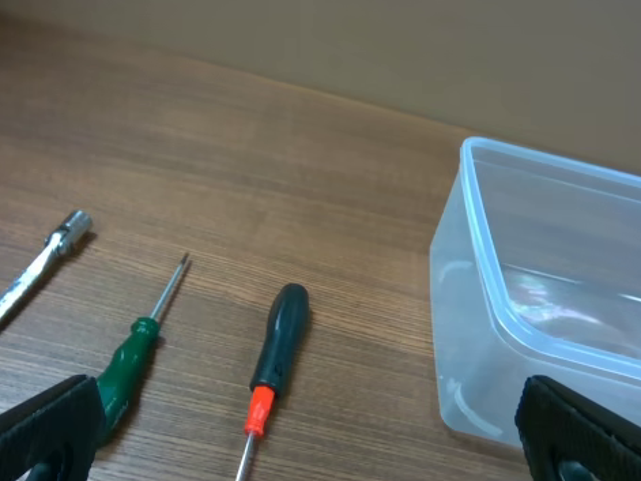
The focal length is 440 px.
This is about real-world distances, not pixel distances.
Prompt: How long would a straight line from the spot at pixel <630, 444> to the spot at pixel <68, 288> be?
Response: ~0.284 metres

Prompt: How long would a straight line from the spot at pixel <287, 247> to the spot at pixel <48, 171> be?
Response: ~0.203 metres

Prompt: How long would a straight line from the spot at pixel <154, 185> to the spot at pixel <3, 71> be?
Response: ~0.261 metres

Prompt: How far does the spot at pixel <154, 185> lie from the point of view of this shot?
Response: ~0.360 metres

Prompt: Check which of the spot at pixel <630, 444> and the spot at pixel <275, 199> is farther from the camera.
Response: The spot at pixel <275, 199>

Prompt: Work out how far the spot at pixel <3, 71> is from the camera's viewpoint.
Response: ~0.459 metres

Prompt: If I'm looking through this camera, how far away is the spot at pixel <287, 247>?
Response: ~0.336 metres

